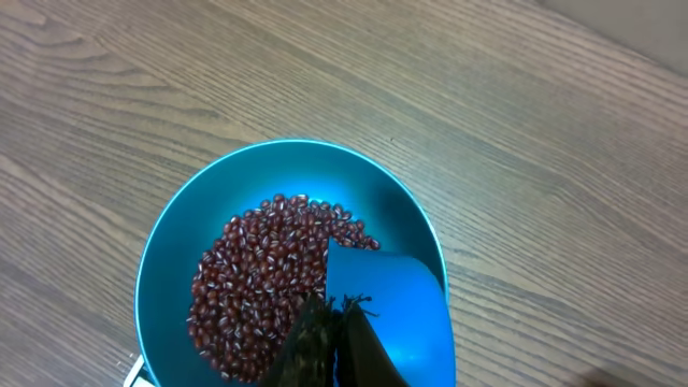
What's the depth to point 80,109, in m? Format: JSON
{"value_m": 0.302}
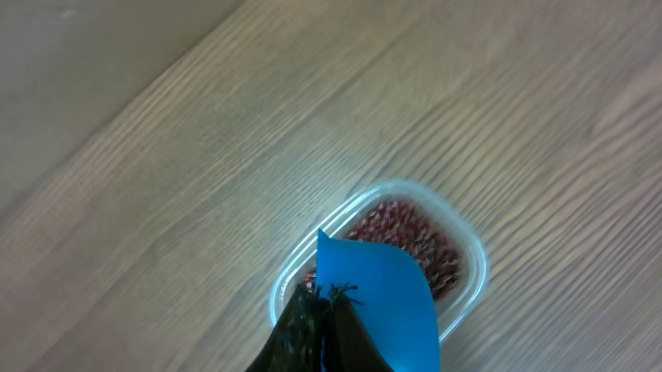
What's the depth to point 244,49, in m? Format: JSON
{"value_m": 0.390}
